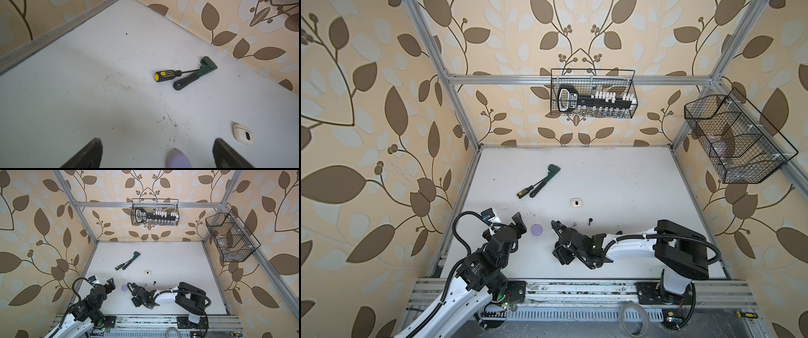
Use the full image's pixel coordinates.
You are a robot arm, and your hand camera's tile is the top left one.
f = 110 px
fingertip-nearest of the cream-white case at pixel [242, 133], the closed lavender case at pixel [179, 165]: The closed lavender case
